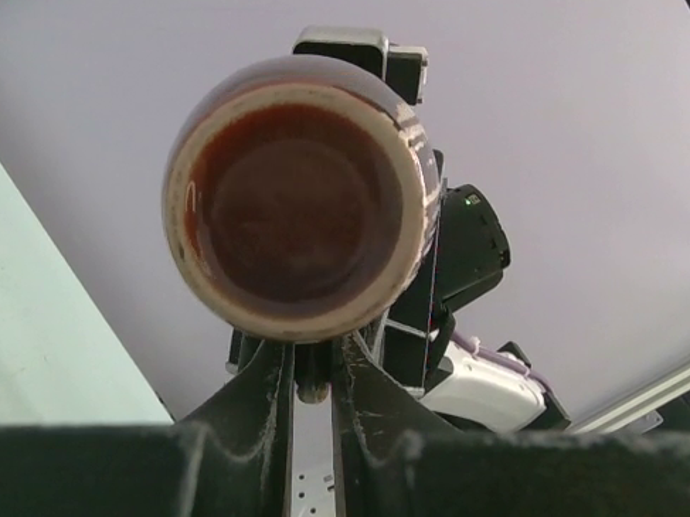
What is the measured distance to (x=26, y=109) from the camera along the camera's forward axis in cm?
79.8

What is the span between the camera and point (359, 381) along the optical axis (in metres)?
0.097

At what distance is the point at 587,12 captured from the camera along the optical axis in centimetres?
78.8

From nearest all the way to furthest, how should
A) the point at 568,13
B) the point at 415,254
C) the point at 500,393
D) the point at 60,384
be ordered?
1. the point at 415,254
2. the point at 500,393
3. the point at 60,384
4. the point at 568,13

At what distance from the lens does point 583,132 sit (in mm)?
808

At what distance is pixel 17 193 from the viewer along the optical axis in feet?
2.427

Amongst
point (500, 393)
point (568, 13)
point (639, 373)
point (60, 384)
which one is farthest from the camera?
point (639, 373)

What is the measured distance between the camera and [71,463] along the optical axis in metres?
0.032

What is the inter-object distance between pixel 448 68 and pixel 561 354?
1.502 ft

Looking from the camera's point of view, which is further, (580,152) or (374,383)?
(580,152)

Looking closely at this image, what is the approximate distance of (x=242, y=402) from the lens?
87 millimetres

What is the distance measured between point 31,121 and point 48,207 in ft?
0.426

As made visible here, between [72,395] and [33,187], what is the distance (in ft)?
1.210

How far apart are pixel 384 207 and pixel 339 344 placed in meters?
0.038

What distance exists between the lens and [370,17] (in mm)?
788

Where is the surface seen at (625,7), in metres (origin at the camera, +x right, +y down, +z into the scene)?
(0.393, -0.351, 0.787)

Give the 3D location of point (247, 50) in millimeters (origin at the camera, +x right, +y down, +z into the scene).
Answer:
(-141, -300, 791)

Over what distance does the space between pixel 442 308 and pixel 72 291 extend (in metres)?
0.571

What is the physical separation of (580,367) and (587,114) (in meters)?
0.376

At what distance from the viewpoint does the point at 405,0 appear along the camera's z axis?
785 mm

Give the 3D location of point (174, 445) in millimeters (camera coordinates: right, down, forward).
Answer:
(-10, 11, 33)

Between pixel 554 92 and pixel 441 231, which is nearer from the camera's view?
pixel 441 231
